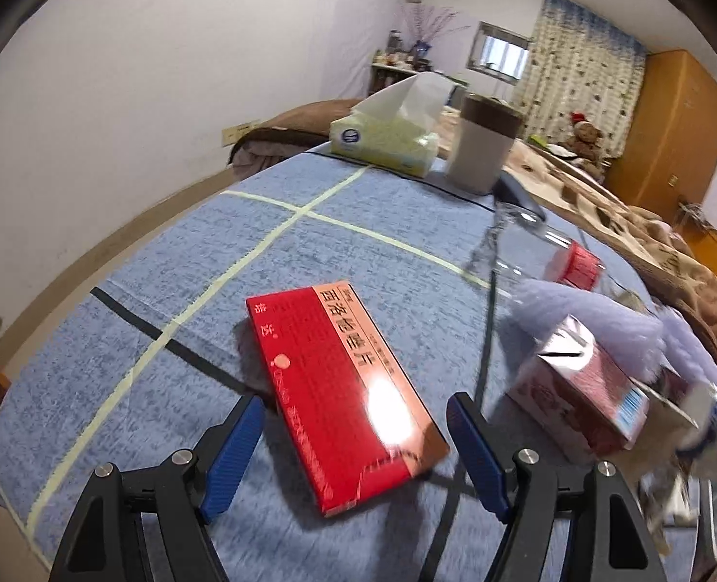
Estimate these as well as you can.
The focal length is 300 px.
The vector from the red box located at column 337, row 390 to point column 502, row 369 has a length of 10 cm.
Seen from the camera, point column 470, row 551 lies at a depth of 8 cm.
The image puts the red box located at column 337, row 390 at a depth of 12 cm.
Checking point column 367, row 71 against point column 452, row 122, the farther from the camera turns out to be point column 367, row 71.
